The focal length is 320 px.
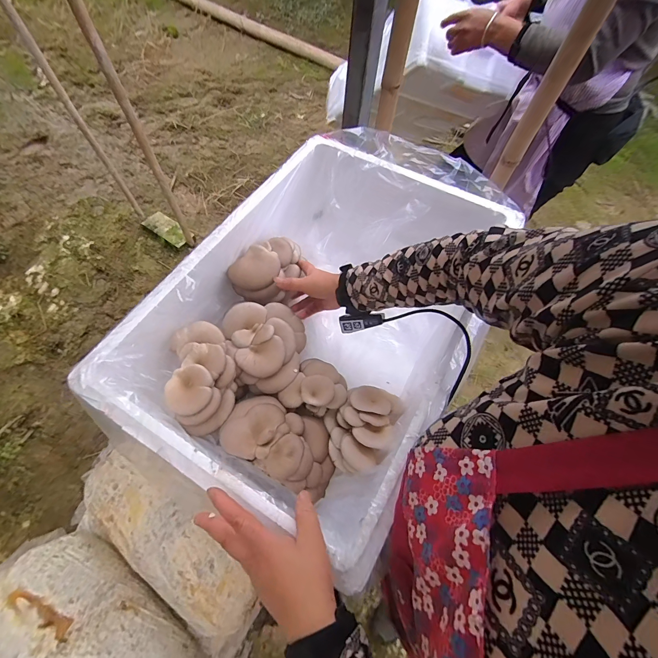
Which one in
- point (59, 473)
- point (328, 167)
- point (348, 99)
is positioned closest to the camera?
point (328, 167)

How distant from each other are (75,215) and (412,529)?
219.5 cm

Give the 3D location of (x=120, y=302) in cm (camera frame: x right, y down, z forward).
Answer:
(-99.3, -12.8, 152.8)

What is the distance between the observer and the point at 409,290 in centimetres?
43.1

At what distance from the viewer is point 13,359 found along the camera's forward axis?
1358 mm

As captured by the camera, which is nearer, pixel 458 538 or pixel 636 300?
pixel 636 300

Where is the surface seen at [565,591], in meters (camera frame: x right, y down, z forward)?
(0.118, 0.132, 0.161)

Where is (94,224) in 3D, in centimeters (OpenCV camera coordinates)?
(-125.1, -55.7, 171.1)

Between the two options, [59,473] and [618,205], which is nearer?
[59,473]

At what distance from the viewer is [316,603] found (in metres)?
0.26

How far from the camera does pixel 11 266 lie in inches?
62.11

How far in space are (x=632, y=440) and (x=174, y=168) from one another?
235.4 centimetres

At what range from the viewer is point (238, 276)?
1.756ft

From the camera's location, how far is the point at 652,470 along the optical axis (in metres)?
0.15

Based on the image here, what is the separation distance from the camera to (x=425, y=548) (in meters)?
0.23

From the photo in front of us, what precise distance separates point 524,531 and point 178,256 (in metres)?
1.76

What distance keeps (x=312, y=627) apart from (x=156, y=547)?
0.30 meters

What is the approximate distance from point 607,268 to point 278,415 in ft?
1.24

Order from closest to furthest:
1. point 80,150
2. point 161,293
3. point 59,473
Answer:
point 161,293 < point 59,473 < point 80,150

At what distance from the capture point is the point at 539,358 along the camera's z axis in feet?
0.75

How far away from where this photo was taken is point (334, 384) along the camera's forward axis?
482 mm

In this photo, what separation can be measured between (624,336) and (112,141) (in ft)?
8.98

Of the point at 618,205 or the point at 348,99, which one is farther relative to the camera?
the point at 618,205
